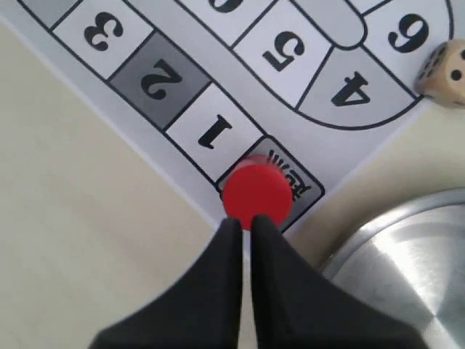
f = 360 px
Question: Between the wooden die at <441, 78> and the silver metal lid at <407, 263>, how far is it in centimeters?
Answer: 11.0 cm.

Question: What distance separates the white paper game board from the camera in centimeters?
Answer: 22.2 cm.

